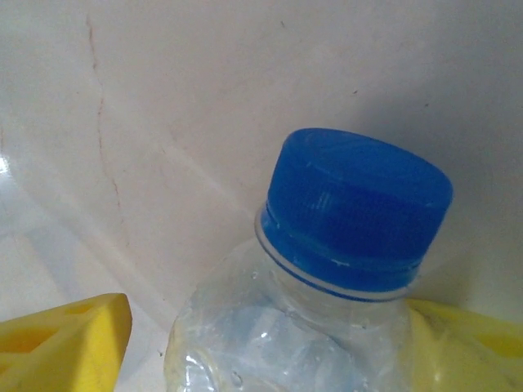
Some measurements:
Operator: To drag the blue cap located at (x=353, y=212) toward the middle of the image, which side of it do you hold, right or left?
Robot: left
Operator: If this image were projected onto a see-through screen, is the blue cap located at (x=353, y=212) on the right or left for viewers on the projector's side?
Robot: right
